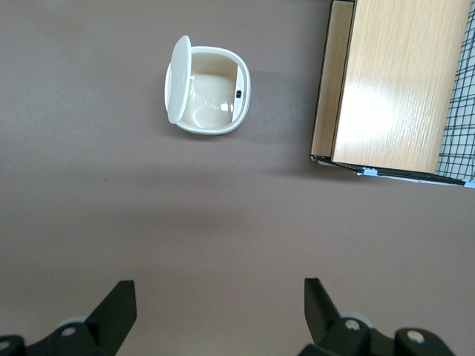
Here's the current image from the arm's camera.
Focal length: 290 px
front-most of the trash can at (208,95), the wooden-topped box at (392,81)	The wooden-topped box
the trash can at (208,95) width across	134 mm
